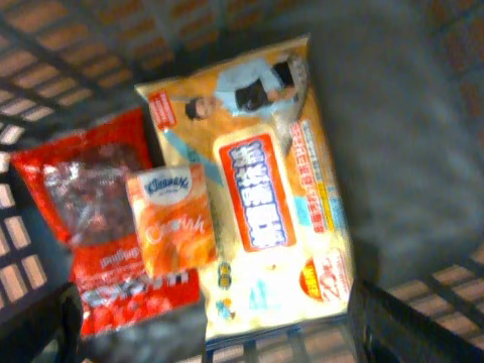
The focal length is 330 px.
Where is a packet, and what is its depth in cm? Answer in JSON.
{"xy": [235, 116], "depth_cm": 25.2}
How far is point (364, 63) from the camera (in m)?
0.257
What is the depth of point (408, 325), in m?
0.068
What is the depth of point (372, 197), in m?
0.275
